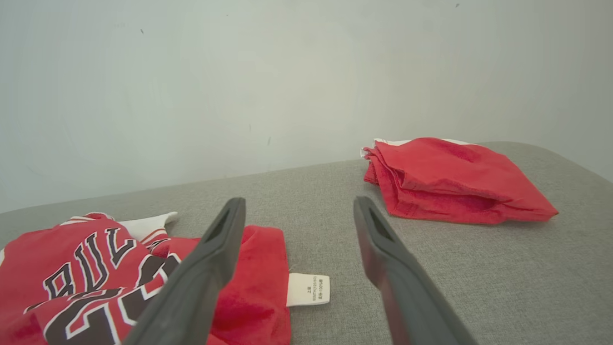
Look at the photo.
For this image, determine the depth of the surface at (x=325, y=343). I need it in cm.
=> About 17.6 centimetres
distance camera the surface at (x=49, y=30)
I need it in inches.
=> About 18.9 inches
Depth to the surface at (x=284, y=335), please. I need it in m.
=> About 0.177 metres
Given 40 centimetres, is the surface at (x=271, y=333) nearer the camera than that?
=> Yes
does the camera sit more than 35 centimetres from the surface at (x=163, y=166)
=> Yes
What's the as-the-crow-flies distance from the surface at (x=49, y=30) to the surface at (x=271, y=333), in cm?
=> About 65.7 centimetres
